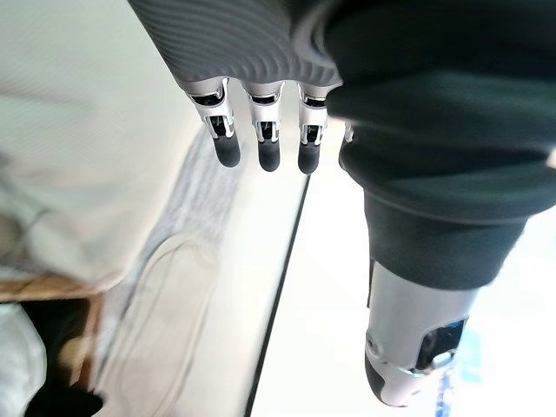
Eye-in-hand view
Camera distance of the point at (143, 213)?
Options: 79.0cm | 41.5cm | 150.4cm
41.5cm

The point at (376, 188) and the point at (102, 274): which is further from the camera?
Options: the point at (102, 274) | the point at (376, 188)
the point at (102, 274)

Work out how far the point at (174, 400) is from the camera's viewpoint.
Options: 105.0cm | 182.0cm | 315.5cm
105.0cm

